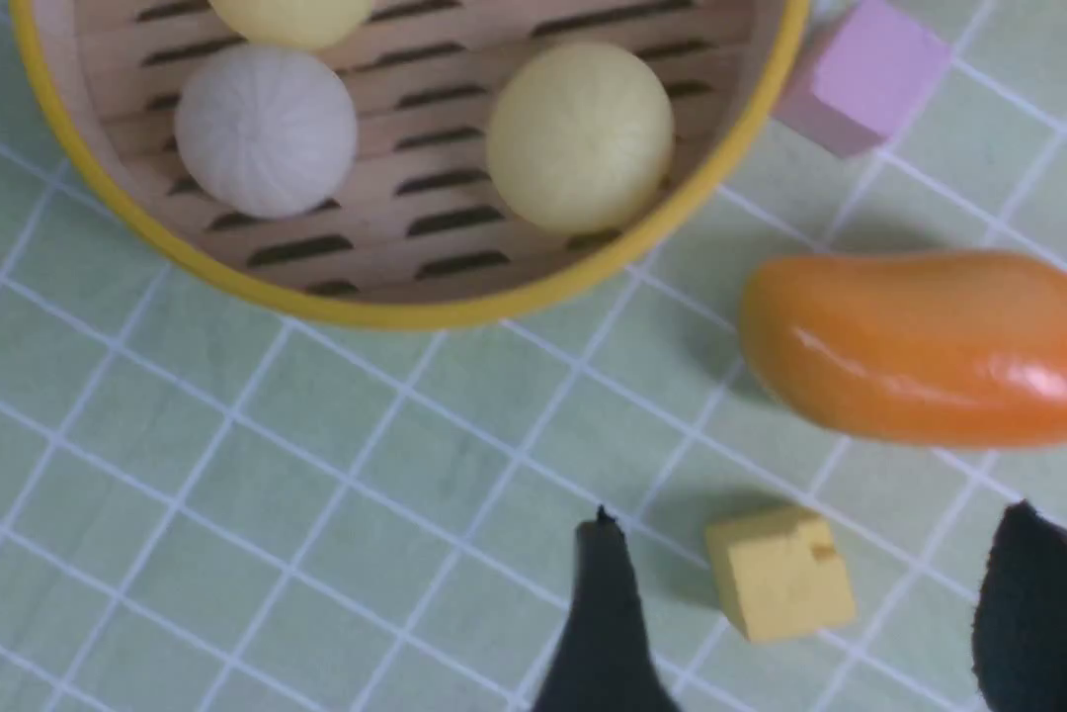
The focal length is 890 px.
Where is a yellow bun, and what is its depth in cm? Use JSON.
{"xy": [581, 125], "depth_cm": 26.2}
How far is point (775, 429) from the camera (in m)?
0.324
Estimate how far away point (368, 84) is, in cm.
28.2
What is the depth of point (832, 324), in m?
0.276
